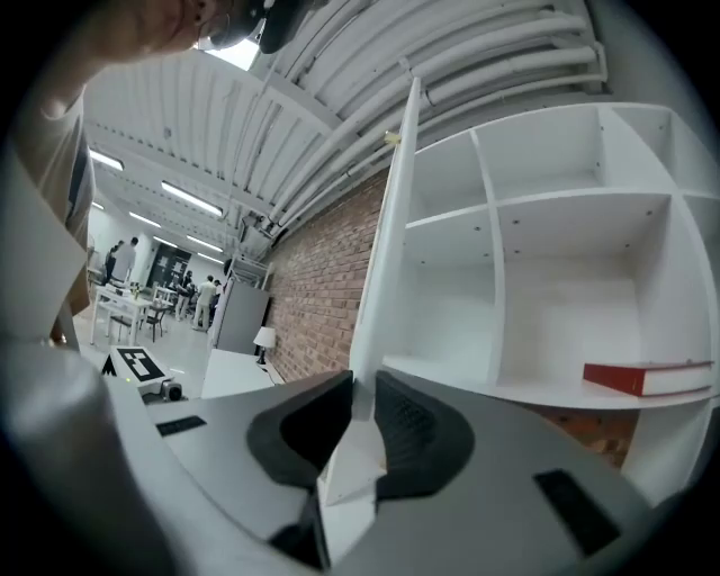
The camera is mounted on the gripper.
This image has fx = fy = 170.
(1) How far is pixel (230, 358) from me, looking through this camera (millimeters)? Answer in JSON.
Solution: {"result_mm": 1312}
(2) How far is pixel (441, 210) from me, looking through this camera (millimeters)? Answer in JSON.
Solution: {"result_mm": 596}
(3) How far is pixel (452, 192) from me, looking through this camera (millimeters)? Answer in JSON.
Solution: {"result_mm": 555}
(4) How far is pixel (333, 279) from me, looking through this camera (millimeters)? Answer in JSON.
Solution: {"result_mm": 1149}
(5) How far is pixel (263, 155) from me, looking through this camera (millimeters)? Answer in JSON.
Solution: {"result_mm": 1536}
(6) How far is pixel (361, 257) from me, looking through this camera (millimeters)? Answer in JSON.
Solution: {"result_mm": 1002}
